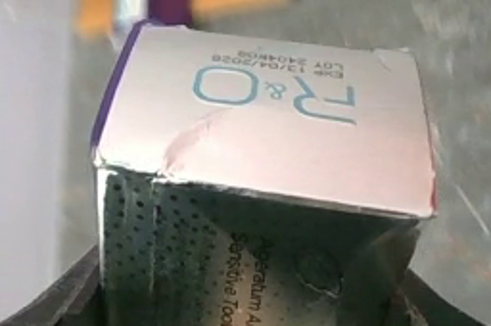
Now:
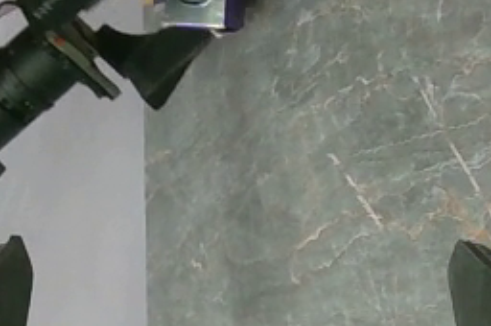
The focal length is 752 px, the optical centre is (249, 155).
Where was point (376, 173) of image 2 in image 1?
hidden
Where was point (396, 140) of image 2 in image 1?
hidden
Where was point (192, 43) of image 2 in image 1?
hidden
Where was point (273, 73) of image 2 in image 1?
hidden
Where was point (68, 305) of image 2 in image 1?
out of view
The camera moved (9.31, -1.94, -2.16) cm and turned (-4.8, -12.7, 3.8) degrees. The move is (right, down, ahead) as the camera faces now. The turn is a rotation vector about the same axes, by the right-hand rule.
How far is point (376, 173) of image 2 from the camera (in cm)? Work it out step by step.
In image 1: hidden, so can't triangulate
Depth ≈ 44.8 cm
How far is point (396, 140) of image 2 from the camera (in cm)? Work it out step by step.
In image 1: hidden, so can't triangulate
Depth ≈ 43.1 cm
